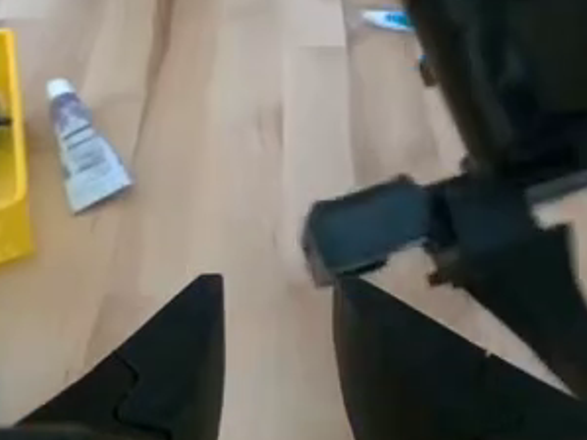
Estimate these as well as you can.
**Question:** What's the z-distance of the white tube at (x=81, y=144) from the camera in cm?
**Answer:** 36.9 cm

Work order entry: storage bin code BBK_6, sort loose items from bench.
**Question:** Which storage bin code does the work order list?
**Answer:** The work order lists storage bin code BBK_6.

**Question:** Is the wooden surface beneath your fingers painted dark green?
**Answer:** No, the wooden surface is a light, pale brown.

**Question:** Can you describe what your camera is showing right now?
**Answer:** You are looking down at a light wooden surface, with two dark gripper fingers reaching in from the bottom. Objects lie at the left side and near the top, and a blurry dark mechanical arm or gripper fills much of the right side.

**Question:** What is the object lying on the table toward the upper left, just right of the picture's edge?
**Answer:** A small squeeze tube with a white cap

